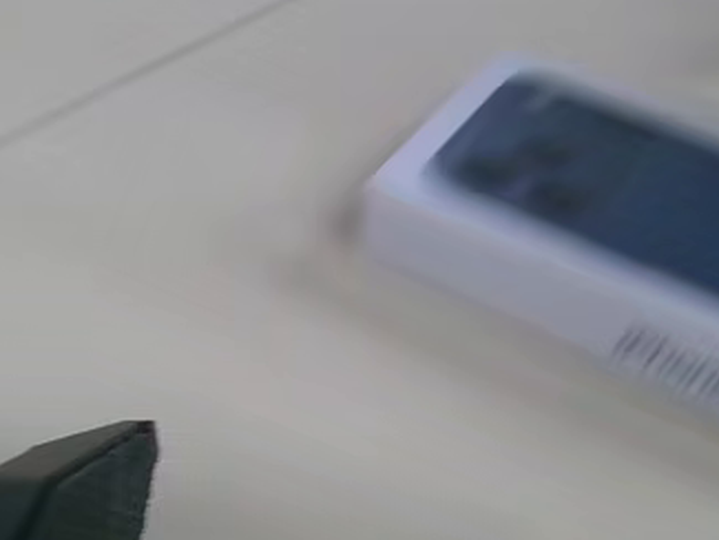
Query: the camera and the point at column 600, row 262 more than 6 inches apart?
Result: Yes.
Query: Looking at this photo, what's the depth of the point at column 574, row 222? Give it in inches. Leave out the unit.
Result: 8.7
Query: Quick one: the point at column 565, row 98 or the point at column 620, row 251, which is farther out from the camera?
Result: point at column 565, row 98
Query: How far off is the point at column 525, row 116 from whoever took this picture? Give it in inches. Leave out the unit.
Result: 10.1
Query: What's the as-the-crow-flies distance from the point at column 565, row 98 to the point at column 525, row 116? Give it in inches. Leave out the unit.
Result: 0.7
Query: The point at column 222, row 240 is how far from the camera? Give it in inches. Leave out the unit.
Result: 9.0
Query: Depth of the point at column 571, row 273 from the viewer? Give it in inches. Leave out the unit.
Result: 8.2
